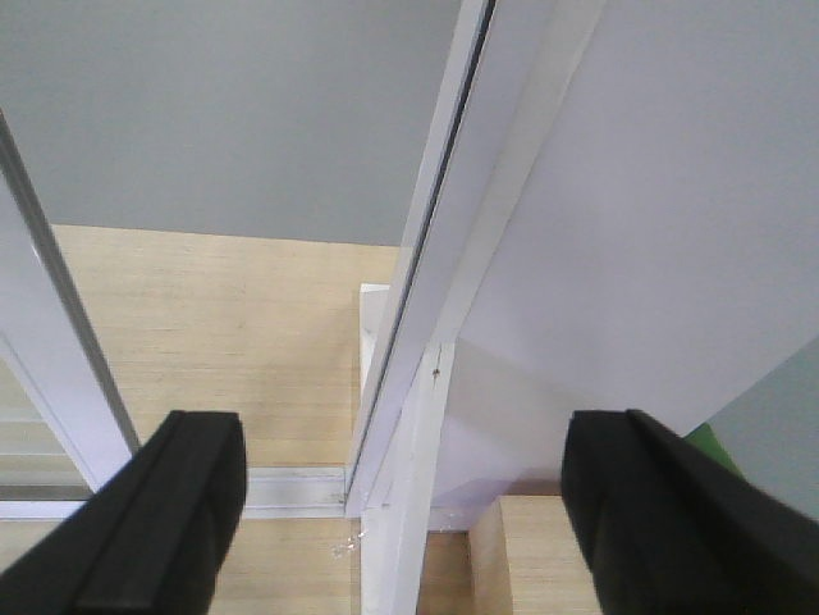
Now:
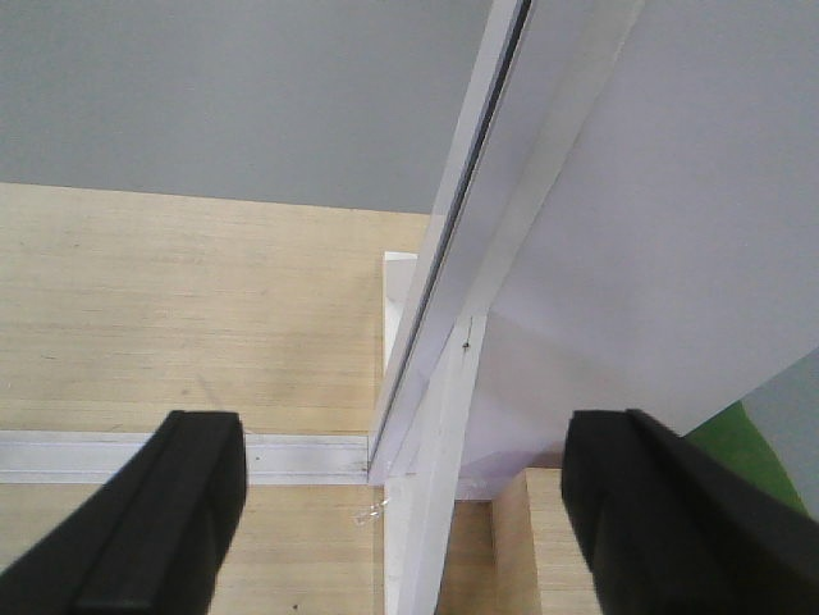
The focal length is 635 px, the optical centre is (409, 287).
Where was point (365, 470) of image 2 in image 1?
[342, 503]
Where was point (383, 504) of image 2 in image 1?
[360, 536]
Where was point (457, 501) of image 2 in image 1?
[433, 530]
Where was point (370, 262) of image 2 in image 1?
[346, 294]
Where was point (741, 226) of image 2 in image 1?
[690, 255]
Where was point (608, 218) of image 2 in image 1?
[565, 248]
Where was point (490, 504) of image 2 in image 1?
[467, 533]
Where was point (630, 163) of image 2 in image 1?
[582, 197]
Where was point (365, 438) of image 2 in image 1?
[342, 470]
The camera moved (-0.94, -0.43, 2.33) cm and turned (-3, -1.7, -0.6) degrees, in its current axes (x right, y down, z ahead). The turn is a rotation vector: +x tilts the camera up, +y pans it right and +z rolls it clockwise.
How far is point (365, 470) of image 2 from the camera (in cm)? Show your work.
Same point in image 1: (342, 503)
Lens distortion: small
Without the rotation = (342, 503) rotated by (3, 1.7, 0.6) degrees = (360, 465)
Parallax in x = 360 - 365 = -5 px, too small to triangulate
Depth: about 108.3 cm
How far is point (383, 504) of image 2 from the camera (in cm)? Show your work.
Same point in image 1: (360, 536)
Lens distortion: small
Without the rotation = (360, 536) rotated by (3, 1.7, 0.6) degrees = (377, 498)
Parallax in x = 377 - 383 = -6 px, too small to triangulate
Depth: about 105.7 cm
